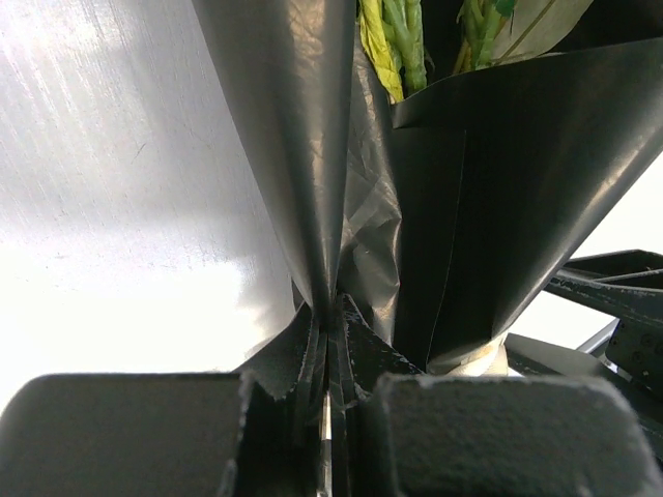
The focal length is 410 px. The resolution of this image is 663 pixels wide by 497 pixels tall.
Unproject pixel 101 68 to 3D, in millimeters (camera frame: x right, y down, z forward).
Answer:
(-65, -54, 110)

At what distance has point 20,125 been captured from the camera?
0.351ft

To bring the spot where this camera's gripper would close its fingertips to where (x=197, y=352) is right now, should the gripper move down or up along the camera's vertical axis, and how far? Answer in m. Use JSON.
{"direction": "down", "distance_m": 0.024}

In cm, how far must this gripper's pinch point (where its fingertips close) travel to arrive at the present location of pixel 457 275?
4.7

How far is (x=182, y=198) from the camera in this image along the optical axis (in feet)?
0.466

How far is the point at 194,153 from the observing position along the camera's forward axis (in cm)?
13.6

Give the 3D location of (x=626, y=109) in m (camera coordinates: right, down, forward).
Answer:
(0.077, -0.041, 0.107)

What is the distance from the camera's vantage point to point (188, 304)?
0.548 feet

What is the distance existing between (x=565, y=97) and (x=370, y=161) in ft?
0.190

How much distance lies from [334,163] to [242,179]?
0.065 m

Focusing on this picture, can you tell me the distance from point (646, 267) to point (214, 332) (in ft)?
0.757

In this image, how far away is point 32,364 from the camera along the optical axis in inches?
5.62

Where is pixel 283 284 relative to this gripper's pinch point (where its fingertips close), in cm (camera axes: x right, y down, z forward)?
(-2.3, -0.7, 4.1)

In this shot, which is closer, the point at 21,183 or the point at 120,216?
the point at 21,183

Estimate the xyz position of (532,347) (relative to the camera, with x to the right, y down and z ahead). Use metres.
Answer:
(0.094, 0.041, 0.194)

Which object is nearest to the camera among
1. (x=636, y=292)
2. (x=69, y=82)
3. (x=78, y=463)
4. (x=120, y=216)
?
(x=78, y=463)

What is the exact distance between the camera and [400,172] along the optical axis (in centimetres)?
14.0

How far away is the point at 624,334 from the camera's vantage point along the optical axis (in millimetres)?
203

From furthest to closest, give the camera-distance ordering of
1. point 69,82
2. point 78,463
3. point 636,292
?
point 636,292, point 69,82, point 78,463

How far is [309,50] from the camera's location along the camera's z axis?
0.084 m

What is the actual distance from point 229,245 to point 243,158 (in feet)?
0.118

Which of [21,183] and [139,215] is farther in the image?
[139,215]

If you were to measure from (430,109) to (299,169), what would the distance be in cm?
6.4

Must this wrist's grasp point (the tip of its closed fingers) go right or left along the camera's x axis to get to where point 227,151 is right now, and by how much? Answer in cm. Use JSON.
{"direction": "left", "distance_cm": 3.7}

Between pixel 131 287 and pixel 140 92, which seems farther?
pixel 131 287

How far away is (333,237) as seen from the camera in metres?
0.103

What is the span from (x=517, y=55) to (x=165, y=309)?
0.160 metres
